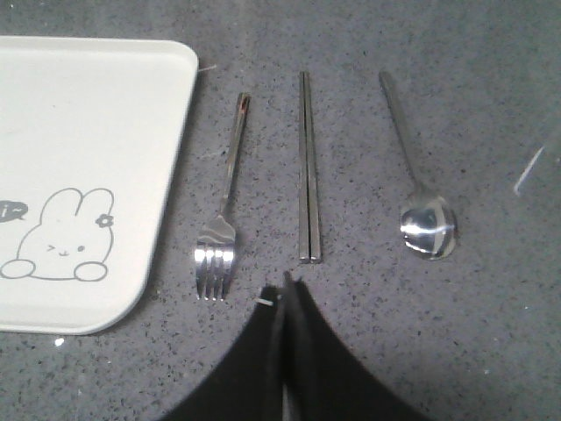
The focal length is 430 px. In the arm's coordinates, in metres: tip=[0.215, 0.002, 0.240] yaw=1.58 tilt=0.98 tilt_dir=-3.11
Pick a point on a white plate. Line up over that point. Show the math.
White plate: pixel (94, 109)
Where the gripper would land: (298, 413)
Gap right in the image ≈ -0.159 m
Gap up in the image ≈ 0.227 m
Image right, in the arm's axes = (cos(yaw), sin(yaw)) = (cos(1.58), sin(1.58)) = (-0.009, 1.000)
Image up, in the arm's axes = (-sin(yaw), cos(yaw)) = (-1.000, -0.009)
Move = gap right · image right + gap up · image up = -0.159 · (-0.009, 1.000) + 0.227 · (-1.000, -0.009) = (-0.226, -0.161) m
Target = tip + move = (0.215, 0.002) + (-0.226, -0.161) = (-0.011, -0.159) m
Distance to move = √((-0.226)² + (-0.161)²) = 0.277 m
Lined up to begin with (within 0.02 m)? 0.277 ≥ 0.02, so no
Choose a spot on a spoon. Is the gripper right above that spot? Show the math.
Spoon: pixel (429, 227)
Where the gripper would land: (298, 413)
Gap right in the image ≈ 0.092 m
Gap up in the image ≈ 0.112 m
Image right, in the arm's axes = (cos(yaw), sin(yaw)) = (cos(1.58), sin(1.58)) = (-0.009, 1.000)
Image up, in the arm's axes = (-sin(yaw), cos(yaw)) = (-1.000, -0.009)
Move = gap right · image right + gap up · image up = 0.092 · (-0.009, 1.000) + 0.112 · (-1.000, -0.009) = (-0.113, 0.091) m
Target = tip + move = (0.215, 0.002) + (-0.113, 0.091) = (0.102, 0.093) m
Distance to move = √((-0.113)² + 0.091²) = 0.145 m
Lined up (within 0.02 m)? 0.145 ≥ 0.02, so no
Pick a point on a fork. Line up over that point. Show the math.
Fork: pixel (215, 253)
Where the gripper would land: (298, 413)
Gap right in the image ≈ -0.050 m
Gap up in the image ≈ 0.093 m
Image right, in the arm's axes = (cos(yaw), sin(yaw)) = (cos(1.58), sin(1.58)) = (-0.009, 1.000)
Image up, in the arm's axes = (-sin(yaw), cos(yaw)) = (-1.000, -0.009)
Move = gap right · image right + gap up · image up = -0.050 · (-0.009, 1.000) + 0.093 · (-1.000, -0.009) = (-0.093, -0.051) m
Target = tip + move = (0.215, 0.002) + (-0.093, -0.051) = (0.122, -0.049) m
Distance to move = √((-0.093)² + (-0.051)²) = 0.106 m
Lined up to begin with (within 0.02 m)? 0.106 ≥ 0.02, so no
